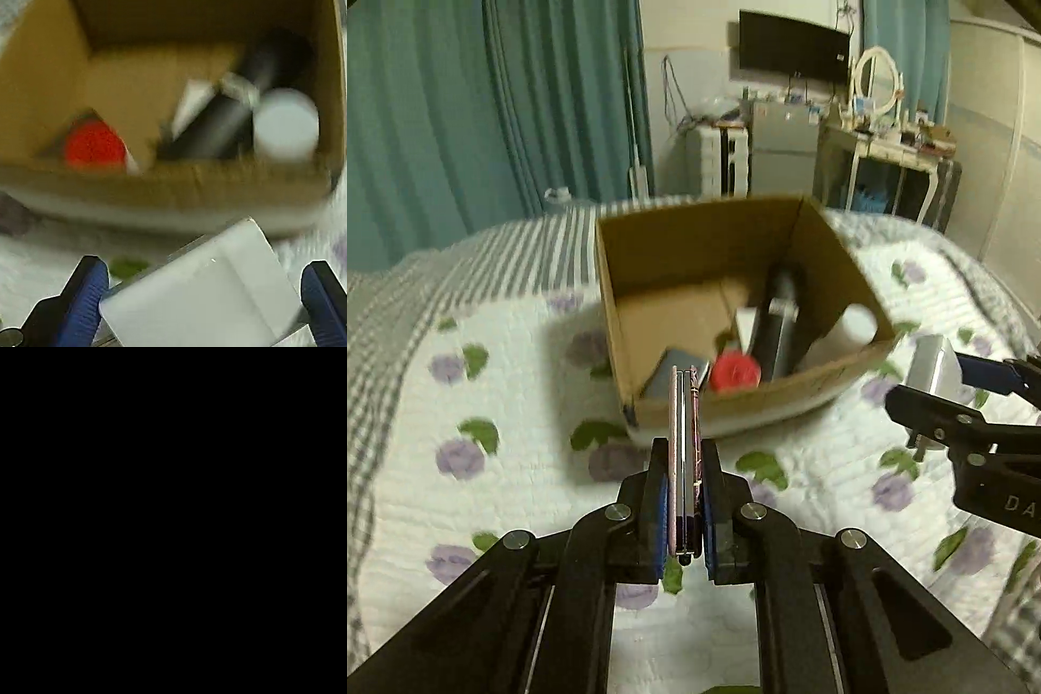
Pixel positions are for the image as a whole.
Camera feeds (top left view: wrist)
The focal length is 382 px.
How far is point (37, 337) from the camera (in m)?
0.075
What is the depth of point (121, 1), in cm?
30.6
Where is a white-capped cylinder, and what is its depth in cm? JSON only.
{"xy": [287, 124], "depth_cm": 17.8}
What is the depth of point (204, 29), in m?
0.327
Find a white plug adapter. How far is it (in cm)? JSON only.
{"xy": [206, 307], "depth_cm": 10.0}
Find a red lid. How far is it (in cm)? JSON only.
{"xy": [95, 146], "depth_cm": 21.5}
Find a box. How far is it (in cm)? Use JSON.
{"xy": [182, 183], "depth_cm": 17.4}
